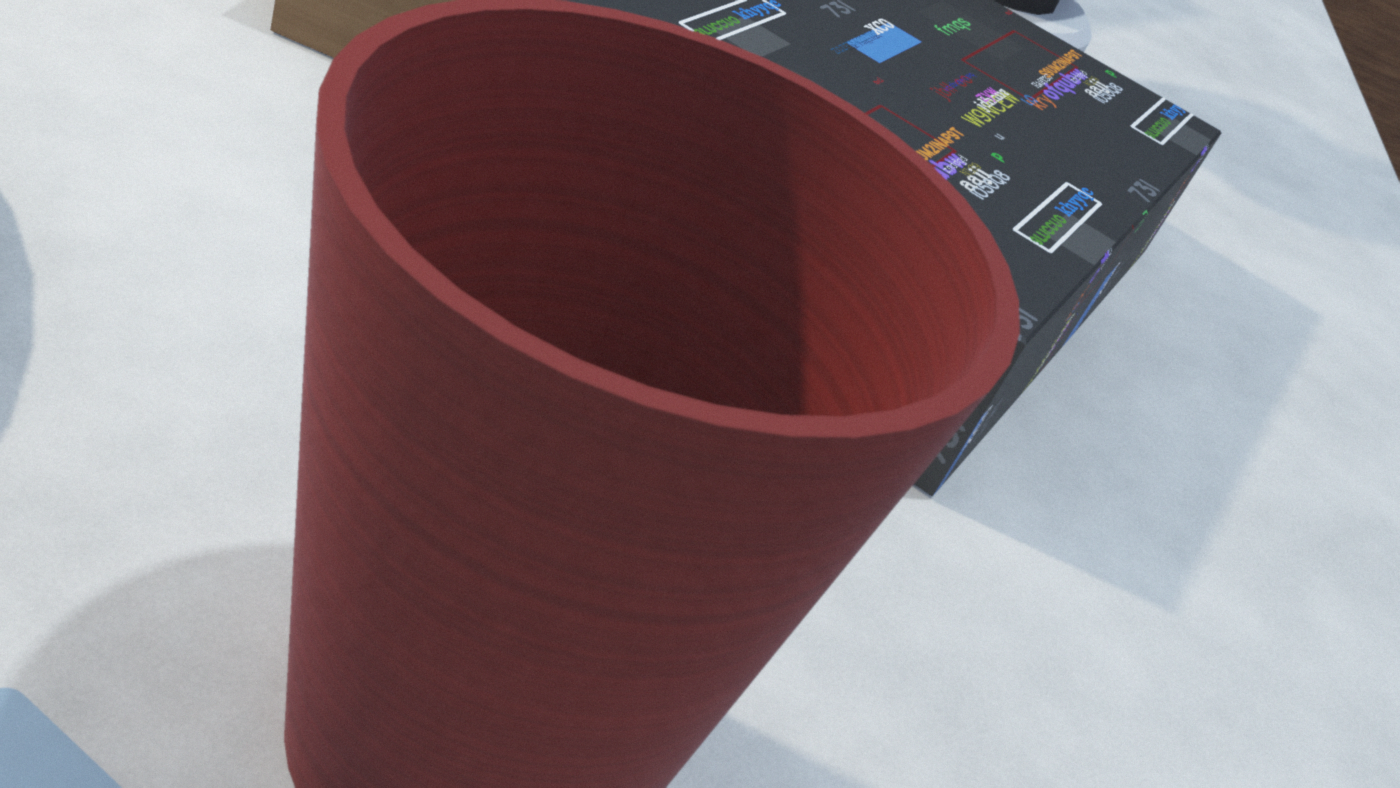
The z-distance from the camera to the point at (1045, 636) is 298 millimetres.
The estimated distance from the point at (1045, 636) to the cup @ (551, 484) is 186 millimetres.
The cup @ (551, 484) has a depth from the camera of 141 millimetres.
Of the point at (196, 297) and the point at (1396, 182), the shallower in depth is the point at (196, 297).
